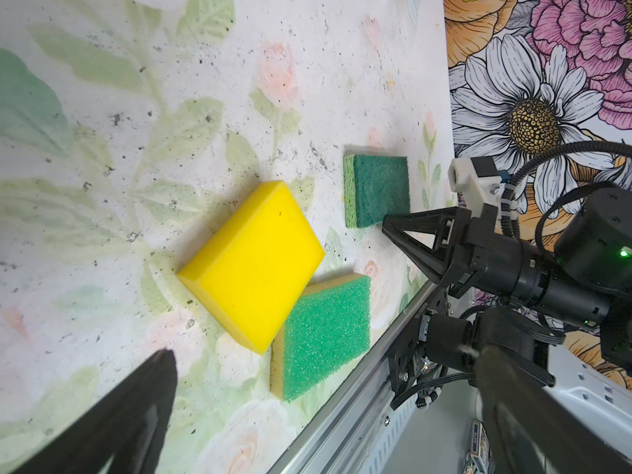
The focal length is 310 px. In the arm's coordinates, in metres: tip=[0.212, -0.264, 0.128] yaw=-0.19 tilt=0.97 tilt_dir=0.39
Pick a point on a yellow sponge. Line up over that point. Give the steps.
Yellow sponge: at (249, 272)
Where the gripper would land: (158, 289)
Offset right in the image ≈ 0.043 m
Offset up in the image ≈ 0.005 m
Image right, in the arm's axes = (cos(yaw), sin(yaw)) = (cos(-0.19), sin(-0.19)) = (0.982, -0.189)
Image up, in the arm's axes = (-sin(yaw), cos(yaw)) = (0.189, 0.982)
Move = offset right × image right + offset up × image up = 0.043 × (0.982, -0.189) + 0.005 × (0.189, 0.982) = (0.043, -0.003) m
Goal = tip + move = (0.212, -0.264) + (0.043, -0.003) = (0.255, -0.267) m
Distance to move = √(0.043² + (-0.003)²) = 0.043 m
Lined up to begin with (within 0.02 m)? 0.043 ≥ 0.02, so no
